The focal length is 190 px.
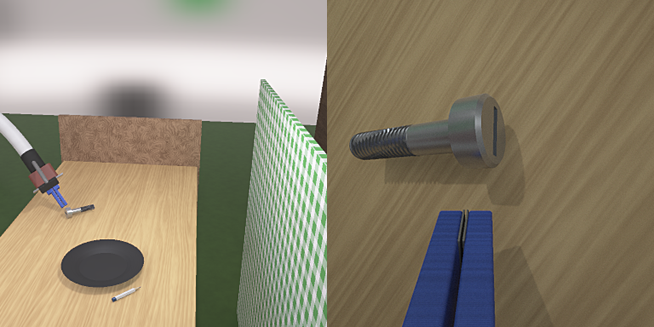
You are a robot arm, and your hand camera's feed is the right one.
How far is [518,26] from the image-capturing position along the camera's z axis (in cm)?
12.7

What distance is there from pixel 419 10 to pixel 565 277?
0.744 ft

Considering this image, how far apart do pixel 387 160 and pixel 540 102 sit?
12.2cm

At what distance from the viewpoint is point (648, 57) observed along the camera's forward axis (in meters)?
0.095

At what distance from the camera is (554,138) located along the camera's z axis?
10.6 cm

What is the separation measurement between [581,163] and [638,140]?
27 millimetres

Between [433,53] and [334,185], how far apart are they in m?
0.146

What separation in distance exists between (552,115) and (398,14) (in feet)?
0.595

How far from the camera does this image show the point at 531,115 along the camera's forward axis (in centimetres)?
11.4

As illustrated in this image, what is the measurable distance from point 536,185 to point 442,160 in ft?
0.214

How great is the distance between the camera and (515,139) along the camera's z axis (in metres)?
0.115

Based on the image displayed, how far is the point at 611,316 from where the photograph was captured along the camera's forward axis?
85 mm

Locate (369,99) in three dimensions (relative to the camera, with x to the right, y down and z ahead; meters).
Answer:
(-0.111, -0.059, 0.176)

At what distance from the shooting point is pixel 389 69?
17.2 cm

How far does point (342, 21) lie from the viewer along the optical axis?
221 mm

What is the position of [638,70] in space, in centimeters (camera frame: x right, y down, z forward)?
(7.3, -4.6, 9.6)

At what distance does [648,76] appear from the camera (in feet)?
0.309

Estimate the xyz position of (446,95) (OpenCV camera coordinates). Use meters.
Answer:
(-0.032, -0.050, 0.141)
